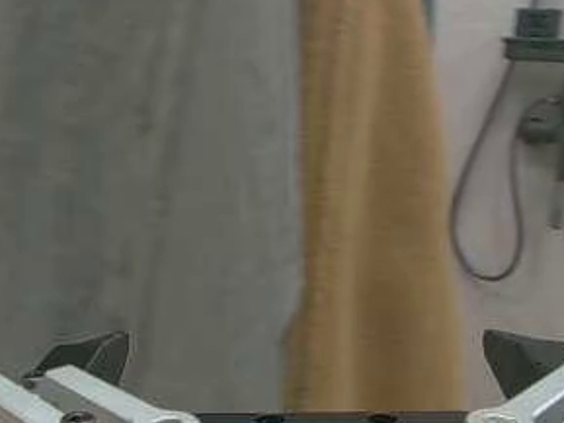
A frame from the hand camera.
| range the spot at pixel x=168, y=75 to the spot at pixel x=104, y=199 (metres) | 0.072 |
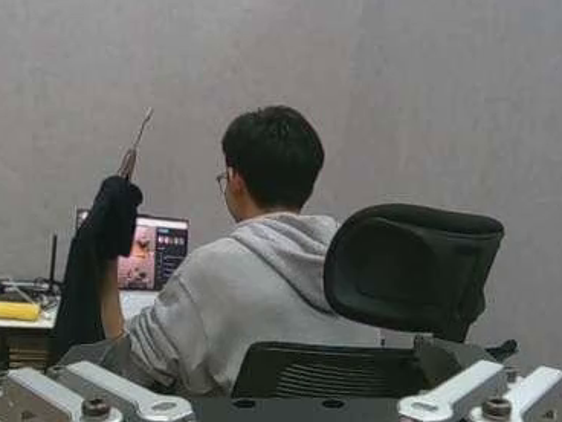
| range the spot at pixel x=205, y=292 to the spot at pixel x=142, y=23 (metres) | 1.134 |
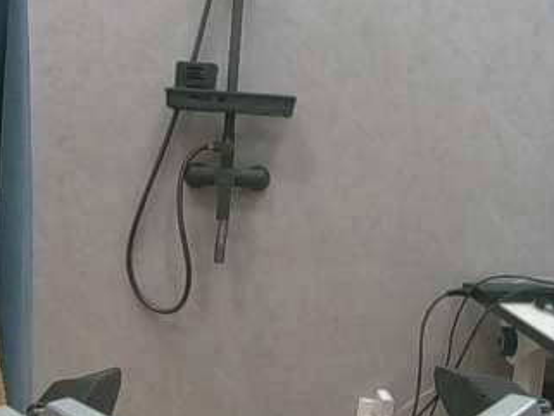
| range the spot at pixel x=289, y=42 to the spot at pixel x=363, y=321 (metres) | 0.656 |
